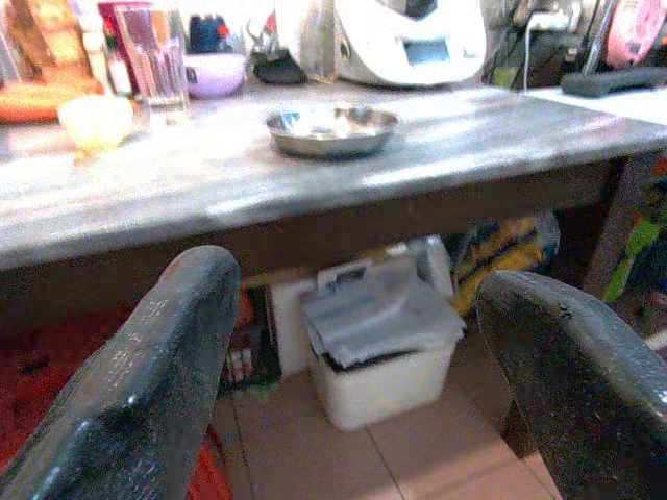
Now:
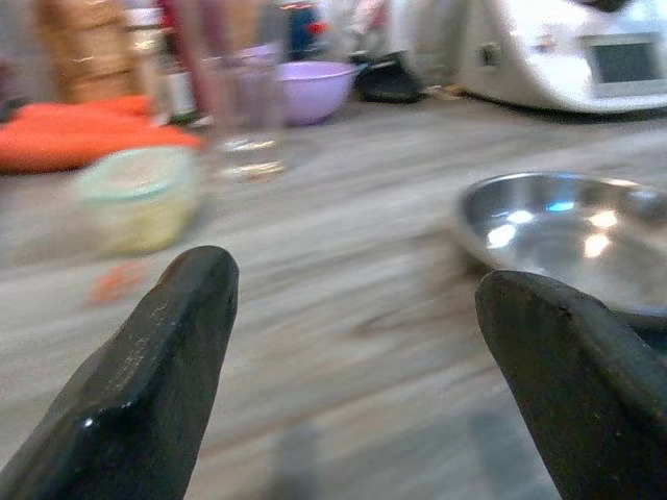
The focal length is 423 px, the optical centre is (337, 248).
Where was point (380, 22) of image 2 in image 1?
[272, 29]
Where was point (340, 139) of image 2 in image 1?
[234, 104]
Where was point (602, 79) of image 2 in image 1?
[409, 64]
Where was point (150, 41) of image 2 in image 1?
[97, 41]
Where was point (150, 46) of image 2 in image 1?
[97, 44]
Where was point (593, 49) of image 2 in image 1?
[405, 44]
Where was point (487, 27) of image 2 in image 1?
[342, 30]
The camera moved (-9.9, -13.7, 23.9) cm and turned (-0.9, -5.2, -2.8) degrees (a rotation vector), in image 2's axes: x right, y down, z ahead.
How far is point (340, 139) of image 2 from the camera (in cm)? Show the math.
In image 1: (234, 104)
Lens distortion: small
Corrected for the turn = (234, 104) rotated by (0.9, 5.2, 2.8) degrees = (281, 95)
Parallax in x = 281 − 340 = -59 px
Pixels from centre = 281 − 337 = -56 px
Depth = (focal length × move right − pixels from centre × move ahead) ÷ parallax = (423 × (-9.9) − (-56) × 23.9) ÷ (-59) = (-4187.7 − (-1338.4)) ÷ (-59) = -2849.3 ÷ (-59) = 48.3 cm
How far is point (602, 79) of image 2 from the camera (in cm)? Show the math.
In image 1: (409, 64)
Lens distortion: small
Corrected for the turn = (409, 64) rotated by (0.9, 5.2, 2.8) degrees = (459, 57)
Parallax in x = 459 − 602 = -143 px
Pixels from centre = 459 − 337 = 122 px
Depth = (focal length × move right − pixels from centre × move ahead) ÷ parallax = (423 × (-9.9) − 122 × 23.9) ÷ (-143) = (-4187.7 − 2915.8) ÷ (-143) = -7103.5 ÷ (-143) = 49.7 cm
